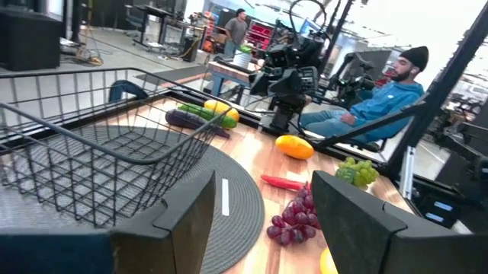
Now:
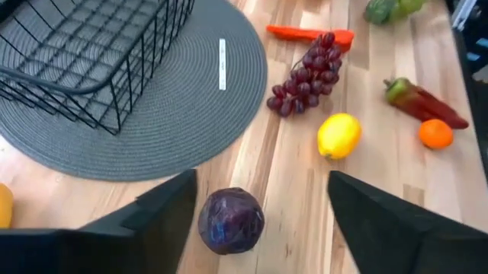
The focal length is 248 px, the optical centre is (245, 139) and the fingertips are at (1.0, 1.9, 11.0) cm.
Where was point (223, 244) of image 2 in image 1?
out of view
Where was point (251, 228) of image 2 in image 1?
out of view
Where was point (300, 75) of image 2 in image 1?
[297, 207]
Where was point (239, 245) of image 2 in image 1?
out of view
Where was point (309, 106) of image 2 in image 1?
[307, 236]
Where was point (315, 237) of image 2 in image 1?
out of view
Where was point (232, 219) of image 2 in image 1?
out of view
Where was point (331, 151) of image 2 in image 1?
out of view
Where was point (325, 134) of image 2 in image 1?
[326, 262]
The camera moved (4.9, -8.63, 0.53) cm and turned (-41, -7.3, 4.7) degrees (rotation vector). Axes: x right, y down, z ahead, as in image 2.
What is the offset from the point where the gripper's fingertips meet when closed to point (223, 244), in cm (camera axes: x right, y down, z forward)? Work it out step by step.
Same point in image 1: out of view, so can't triangulate
Depth ~ 22.5 cm
Right of the camera = (x - centre x) * depth / focal length = (223 - 245) * 22.5 / 248 = -2.0 cm
Down from the camera = (y - centre y) * depth / focal length = (244 - 139) * 22.5 / 248 = 9.5 cm
Offset = (right, down, depth) - fingertips = (-2.0, 9.5, 22.5) - (1.0, 1.9, 11.0) = (-3.0, 7.6, 11.5) cm
Between the fingers? no
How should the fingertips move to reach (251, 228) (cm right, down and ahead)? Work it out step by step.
Same point in image 1: out of view, so can't triangulate
Depth ~ 23.2 cm
Right of the camera = (x - centre x) * depth / focal length = (251 - 245) * 23.2 / 248 = 0.6 cm
Down from the camera = (y - centre y) * depth / focal length = (228 - 139) * 23.2 / 248 = 8.3 cm
Offset = (right, down, depth) - fingertips = (0.6, 8.3, 23.2) - (1.0, 1.9, 11.0) = (-0.4, 6.4, 12.2) cm
Between the fingers? no
